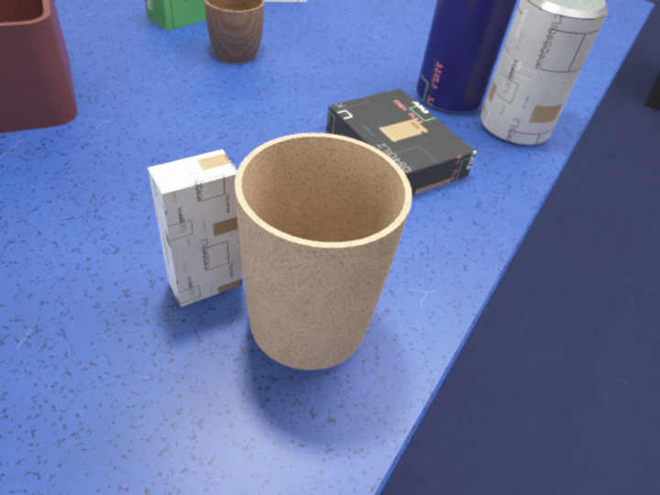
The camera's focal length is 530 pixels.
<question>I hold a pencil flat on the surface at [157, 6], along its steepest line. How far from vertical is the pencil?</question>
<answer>around 0 degrees</answer>
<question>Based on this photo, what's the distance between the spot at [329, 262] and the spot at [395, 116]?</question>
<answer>around 254 mm</answer>
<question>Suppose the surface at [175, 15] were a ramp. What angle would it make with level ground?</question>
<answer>around 90 degrees</answer>
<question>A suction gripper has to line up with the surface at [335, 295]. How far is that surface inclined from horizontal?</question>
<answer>around 87 degrees</answer>
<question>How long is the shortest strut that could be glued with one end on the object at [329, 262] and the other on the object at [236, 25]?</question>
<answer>around 273 mm</answer>
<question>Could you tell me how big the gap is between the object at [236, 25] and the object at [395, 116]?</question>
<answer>around 130 mm</answer>
